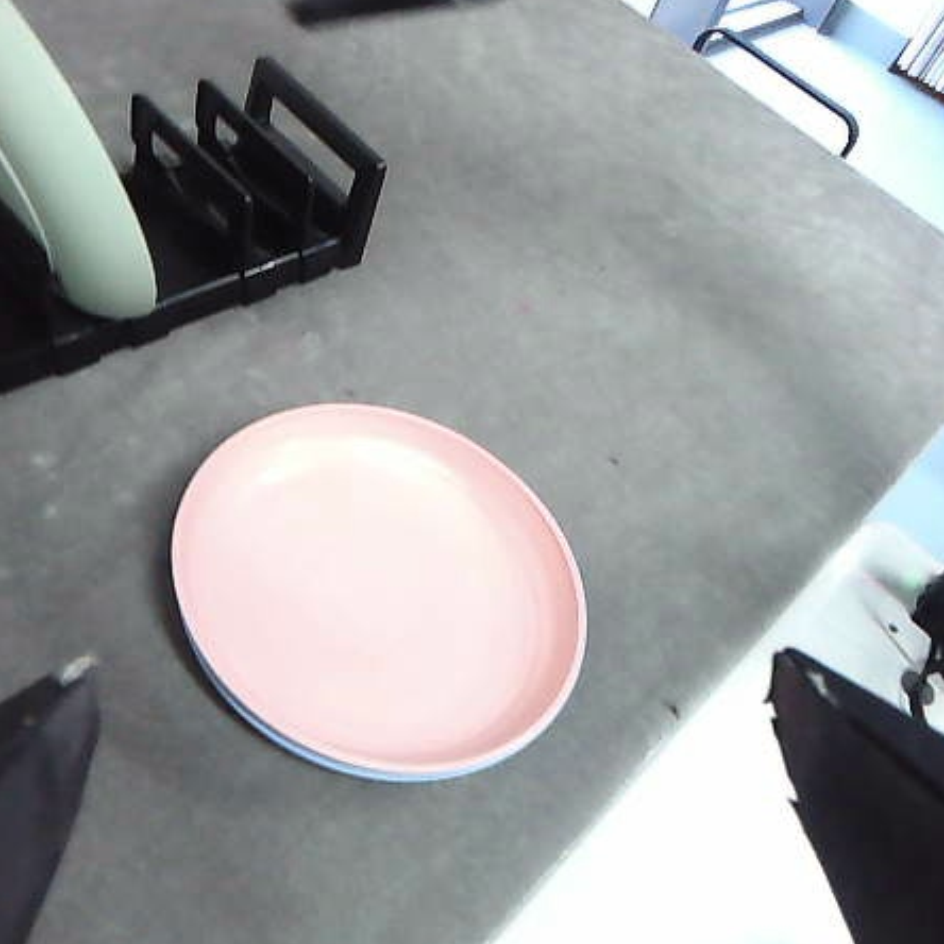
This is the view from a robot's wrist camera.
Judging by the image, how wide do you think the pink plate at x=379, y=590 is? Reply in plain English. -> That'd be about 7.8 in.
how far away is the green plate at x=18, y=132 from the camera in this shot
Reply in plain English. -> Around 14.9 in.
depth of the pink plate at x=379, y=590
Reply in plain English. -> Its depth is about 18.8 in.
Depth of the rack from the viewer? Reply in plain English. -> 18.5 in or so.
